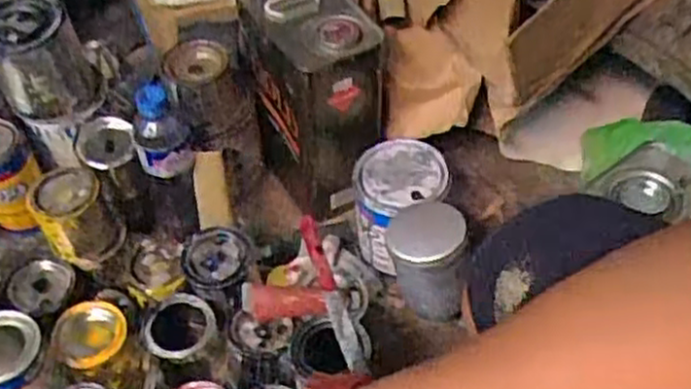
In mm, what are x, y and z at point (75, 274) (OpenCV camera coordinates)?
(-292, 87, 841)

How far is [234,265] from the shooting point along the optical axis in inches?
31.16

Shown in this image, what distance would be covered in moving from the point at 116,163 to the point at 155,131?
0.072 metres

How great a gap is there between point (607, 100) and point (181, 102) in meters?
0.579

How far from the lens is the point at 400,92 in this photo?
0.894 metres

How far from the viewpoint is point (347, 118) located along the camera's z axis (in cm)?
83.4

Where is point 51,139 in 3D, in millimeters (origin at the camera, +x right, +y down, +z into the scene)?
(-340, -63, 900)

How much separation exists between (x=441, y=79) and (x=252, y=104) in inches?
8.52

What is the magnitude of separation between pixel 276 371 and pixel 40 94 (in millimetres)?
397

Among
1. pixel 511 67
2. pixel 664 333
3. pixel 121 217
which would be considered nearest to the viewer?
pixel 664 333

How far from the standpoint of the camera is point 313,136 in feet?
2.852

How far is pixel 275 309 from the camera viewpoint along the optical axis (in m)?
0.777

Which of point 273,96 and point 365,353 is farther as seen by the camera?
point 273,96

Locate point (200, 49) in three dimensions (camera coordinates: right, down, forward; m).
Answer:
(-0.159, -0.160, 0.857)

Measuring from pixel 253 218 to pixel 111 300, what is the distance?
18.6 cm

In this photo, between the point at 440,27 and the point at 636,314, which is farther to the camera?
the point at 440,27

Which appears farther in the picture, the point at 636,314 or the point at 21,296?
the point at 21,296

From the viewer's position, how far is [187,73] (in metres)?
0.840

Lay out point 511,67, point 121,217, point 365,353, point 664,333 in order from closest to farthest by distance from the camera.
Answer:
point 664,333, point 365,353, point 511,67, point 121,217

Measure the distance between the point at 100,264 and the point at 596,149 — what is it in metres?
0.590

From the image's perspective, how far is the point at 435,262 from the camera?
738 mm

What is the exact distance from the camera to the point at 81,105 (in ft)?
2.945

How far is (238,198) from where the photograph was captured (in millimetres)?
914
